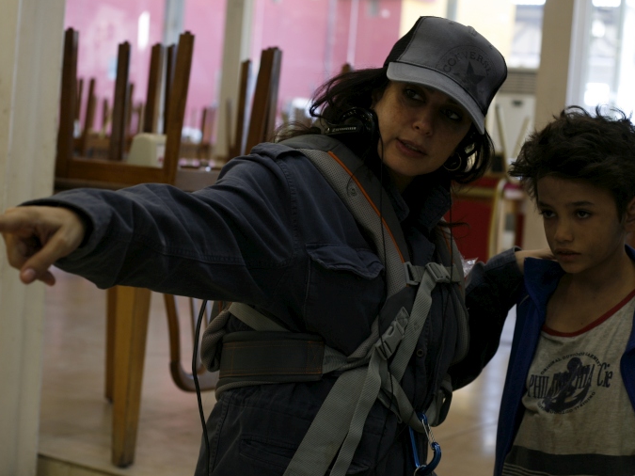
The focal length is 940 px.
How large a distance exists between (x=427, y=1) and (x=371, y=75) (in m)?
11.2

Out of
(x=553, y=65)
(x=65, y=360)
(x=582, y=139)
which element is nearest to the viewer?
(x=582, y=139)

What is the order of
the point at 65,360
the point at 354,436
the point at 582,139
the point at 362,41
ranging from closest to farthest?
the point at 354,436
the point at 582,139
the point at 65,360
the point at 362,41

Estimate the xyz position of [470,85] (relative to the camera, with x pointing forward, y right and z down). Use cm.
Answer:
(118, 20, -19)

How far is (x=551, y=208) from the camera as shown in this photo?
136 centimetres

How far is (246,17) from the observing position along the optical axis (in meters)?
7.44

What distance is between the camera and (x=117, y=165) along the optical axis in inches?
94.7

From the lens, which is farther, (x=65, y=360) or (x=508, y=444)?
(x=65, y=360)

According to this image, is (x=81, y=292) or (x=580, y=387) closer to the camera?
(x=580, y=387)

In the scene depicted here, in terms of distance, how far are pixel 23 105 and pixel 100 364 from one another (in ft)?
4.71

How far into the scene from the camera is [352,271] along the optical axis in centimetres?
106

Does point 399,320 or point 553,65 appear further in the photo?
point 553,65

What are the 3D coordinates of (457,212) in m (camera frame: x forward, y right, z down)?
(5.23, 0.79, -0.15)

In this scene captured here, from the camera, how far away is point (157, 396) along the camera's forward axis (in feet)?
9.76

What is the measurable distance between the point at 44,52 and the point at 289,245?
4.28 feet

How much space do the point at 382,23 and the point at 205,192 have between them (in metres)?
11.9

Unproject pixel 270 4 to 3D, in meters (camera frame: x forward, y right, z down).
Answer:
(13.03, -0.65, -3.25)

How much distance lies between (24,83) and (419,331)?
1.31 metres

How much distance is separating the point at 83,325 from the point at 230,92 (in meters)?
3.68

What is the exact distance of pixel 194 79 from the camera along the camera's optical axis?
13.9m

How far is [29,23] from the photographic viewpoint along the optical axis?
2070mm

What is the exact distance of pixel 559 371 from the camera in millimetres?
1352

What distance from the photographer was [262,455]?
1.09 metres
